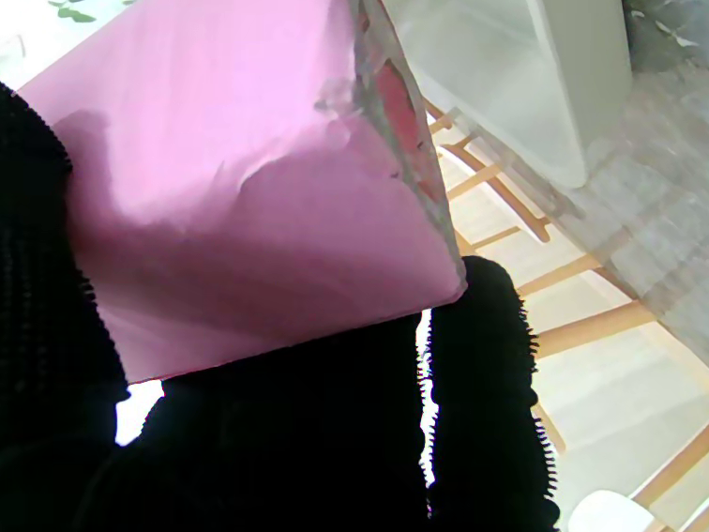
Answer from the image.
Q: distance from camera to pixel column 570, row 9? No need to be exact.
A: Pixel column 570, row 9 sits about 7 inches away.
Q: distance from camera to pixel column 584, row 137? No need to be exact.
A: Pixel column 584, row 137 sits about 9 inches away.
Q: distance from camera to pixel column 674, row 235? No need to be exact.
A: Pixel column 674, row 235 sits about 13 inches away.
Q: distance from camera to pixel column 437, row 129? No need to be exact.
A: Pixel column 437, row 129 sits about 23 inches away.
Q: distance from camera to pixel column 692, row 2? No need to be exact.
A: Pixel column 692, row 2 sits about 8 inches away.
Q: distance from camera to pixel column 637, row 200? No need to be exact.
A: Pixel column 637, row 200 sits about 13 inches away.
